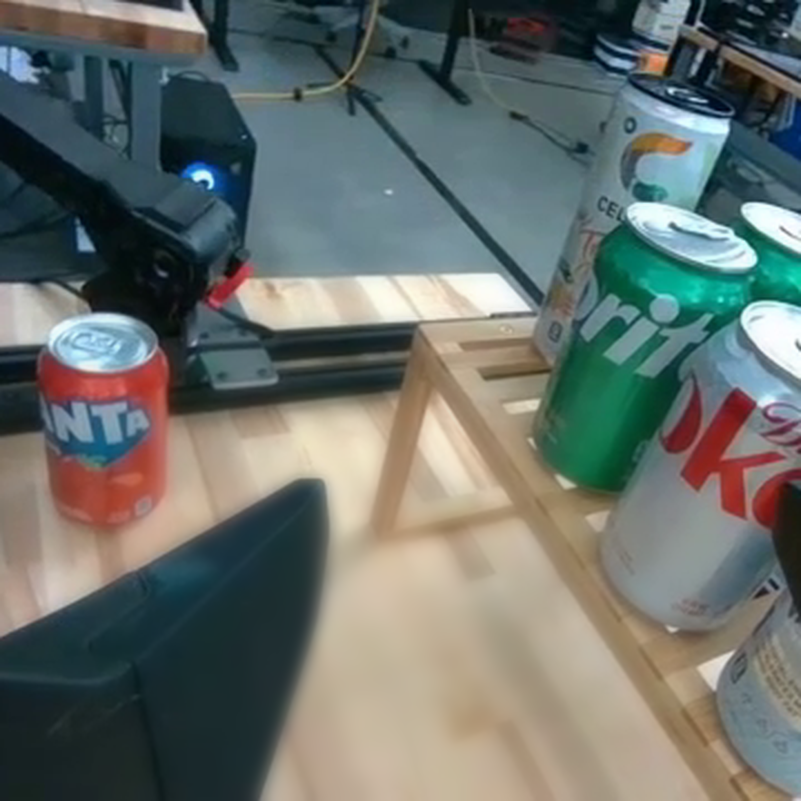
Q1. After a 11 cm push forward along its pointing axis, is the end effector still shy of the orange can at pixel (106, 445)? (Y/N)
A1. Y

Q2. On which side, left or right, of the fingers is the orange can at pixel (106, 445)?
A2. Pretty sure it's left.

